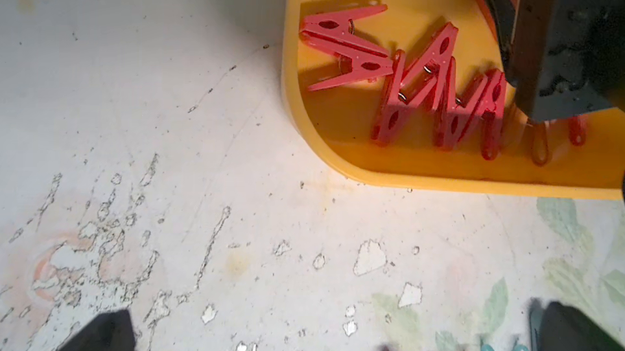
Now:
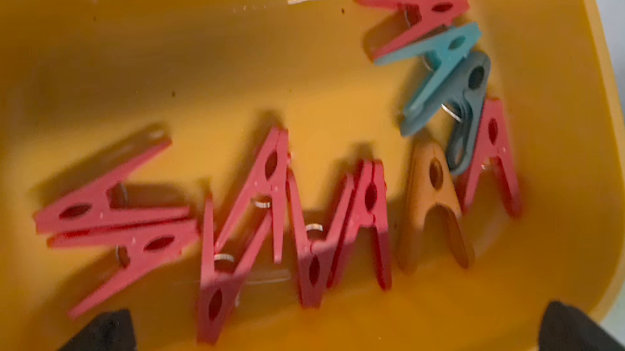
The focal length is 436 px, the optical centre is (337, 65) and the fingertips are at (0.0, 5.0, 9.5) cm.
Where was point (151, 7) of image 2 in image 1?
out of view
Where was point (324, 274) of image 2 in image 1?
[459, 130]
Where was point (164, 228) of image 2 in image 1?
[375, 58]
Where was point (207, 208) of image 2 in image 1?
[400, 57]
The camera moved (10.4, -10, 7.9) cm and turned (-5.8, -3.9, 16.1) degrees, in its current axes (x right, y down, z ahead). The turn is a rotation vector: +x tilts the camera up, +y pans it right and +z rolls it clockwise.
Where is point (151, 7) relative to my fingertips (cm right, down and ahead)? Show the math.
Same point in image 1: out of view, so can't triangulate
Depth by eye: about 18.6 cm
Right of the camera: about -7.9 cm
Down from the camera: about -2.3 cm
From the fingertips = (right, down, depth) - fingertips = (-7.9, -2.3, 18.6) - (0.0, 5.0, 9.5) = (-7.9, -7.3, 9.1) cm
Between the fingers? no
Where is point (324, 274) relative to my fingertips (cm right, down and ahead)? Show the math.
Same point in image 1: (459, 130)
Lens distortion: small
Corrected for the turn = (459, 130) rotated by (5.8, 3.9, -16.1) degrees = (498, 46)
Disparity in y = 46 - 274 = -228 px
Pixels from centre = 46 - 65 = -19 px
Depth = (focal length * move down - pixels from centre * move ahead) / disparity = (436 * (-10) - (-19) * 7.9) / (-228) = (-4360 - (-150.1)) / (-228) = -4209.9 / (-228) = 18.5 cm
Right of the camera: about -0.5 cm
Down from the camera: about 8.3 cm
From the fingertips = (right, down, depth) - fingertips = (-0.5, 8.3, 18.5) - (0.0, 5.0, 9.5) = (-0.5, 3.3, 9.0) cm
Between the fingers? no
